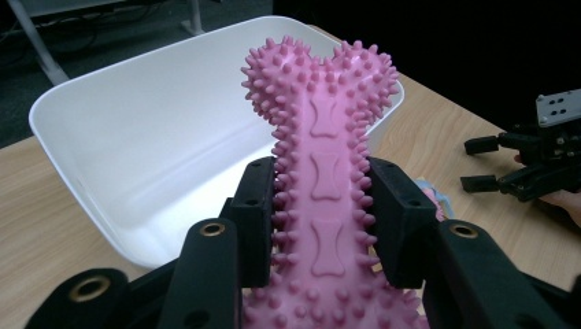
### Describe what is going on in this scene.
A black gripper is holding a pink, bone-shaped toy covered in small spikes in front of an empty white tub on a light wooden table. Another black gripper is visible at the right, and a small colourful object is partly hidden behind the fingers of the near gripper.

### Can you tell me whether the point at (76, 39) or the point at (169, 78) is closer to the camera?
point at (169, 78)

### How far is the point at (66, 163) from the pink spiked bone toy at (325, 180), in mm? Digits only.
220

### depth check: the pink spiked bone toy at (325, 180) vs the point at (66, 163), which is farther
point at (66, 163)

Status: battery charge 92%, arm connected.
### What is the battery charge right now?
The battery charge is 92%.

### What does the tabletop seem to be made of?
It appears to be made of light-coloured wood or a wood-look laminate.

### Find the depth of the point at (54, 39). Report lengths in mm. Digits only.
1558

